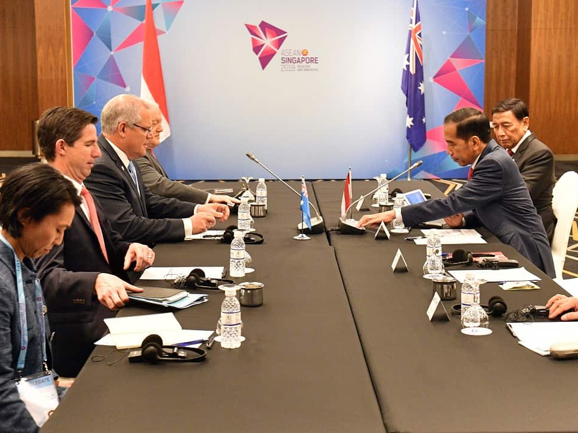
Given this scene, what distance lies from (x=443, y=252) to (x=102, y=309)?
162 centimetres

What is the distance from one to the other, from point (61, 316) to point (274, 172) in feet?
23.6

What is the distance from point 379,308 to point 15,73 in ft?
35.4

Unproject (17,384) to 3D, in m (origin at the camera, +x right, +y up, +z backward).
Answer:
(-0.74, -0.46, -2.10)

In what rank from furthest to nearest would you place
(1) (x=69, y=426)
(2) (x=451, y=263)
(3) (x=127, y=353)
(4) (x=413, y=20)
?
1. (4) (x=413, y=20)
2. (2) (x=451, y=263)
3. (3) (x=127, y=353)
4. (1) (x=69, y=426)

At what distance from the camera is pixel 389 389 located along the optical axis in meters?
2.08

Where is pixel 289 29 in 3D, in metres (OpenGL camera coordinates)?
(0.01, 2.40, -9.88)

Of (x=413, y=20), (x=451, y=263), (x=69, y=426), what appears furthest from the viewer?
(x=413, y=20)

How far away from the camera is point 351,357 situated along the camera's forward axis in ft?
7.58

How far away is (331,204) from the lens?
515 cm

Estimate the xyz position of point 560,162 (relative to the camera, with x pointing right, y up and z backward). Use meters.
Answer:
(4.00, 0.80, -11.31)

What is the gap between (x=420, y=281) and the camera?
3165 millimetres

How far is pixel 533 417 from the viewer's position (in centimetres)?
191

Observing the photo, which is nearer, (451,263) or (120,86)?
(451,263)

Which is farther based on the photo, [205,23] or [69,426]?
[205,23]

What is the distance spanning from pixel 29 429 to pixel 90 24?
8.35m

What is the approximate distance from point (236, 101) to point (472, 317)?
778cm

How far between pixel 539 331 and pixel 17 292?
1626mm

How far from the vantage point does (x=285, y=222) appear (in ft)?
14.8

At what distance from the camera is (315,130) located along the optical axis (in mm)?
10108

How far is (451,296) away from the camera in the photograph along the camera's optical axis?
2893 mm

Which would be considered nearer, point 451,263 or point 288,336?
point 288,336

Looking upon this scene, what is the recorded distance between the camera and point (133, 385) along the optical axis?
211cm
